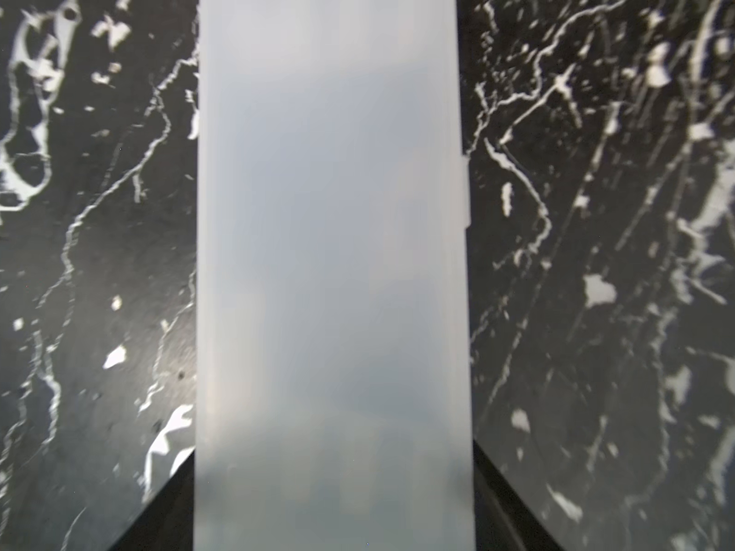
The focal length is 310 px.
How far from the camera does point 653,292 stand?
127mm

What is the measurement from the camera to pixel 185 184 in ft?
0.389

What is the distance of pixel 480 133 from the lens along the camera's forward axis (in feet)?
0.412

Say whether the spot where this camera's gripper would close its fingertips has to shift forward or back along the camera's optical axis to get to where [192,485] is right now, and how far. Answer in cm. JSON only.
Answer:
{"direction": "back", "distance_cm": 2.4}

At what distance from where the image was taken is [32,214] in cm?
11.4

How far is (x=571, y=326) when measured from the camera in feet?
0.410

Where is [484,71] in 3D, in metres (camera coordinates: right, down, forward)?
(0.044, -0.073, 0.127)

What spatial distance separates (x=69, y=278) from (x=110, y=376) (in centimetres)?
4.2

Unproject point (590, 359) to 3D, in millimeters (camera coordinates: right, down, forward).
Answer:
(80, 29, 125)

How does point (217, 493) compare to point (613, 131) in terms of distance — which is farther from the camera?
point (613, 131)

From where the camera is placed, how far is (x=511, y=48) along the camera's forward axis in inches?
5.03

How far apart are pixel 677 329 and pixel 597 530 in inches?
2.89

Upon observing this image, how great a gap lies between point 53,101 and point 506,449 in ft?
0.744

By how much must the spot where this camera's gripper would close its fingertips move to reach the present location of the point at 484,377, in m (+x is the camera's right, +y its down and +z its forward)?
(0.055, -0.016, 0.028)

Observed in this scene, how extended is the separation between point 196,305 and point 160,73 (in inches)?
3.64

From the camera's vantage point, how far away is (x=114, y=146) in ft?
0.385

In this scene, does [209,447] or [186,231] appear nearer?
[209,447]

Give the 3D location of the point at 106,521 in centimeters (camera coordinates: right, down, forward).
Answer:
(-10.6, 9.3, 11.1)

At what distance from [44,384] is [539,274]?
203 mm

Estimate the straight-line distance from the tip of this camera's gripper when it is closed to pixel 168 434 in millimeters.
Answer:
71

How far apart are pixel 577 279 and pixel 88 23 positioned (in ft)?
0.728

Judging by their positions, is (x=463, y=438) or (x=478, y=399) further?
(x=478, y=399)

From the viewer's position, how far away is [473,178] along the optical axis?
12.5 centimetres

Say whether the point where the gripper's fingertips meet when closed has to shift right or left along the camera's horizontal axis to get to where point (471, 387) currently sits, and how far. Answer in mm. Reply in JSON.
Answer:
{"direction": "right", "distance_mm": 50}

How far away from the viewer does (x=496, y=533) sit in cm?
7.3
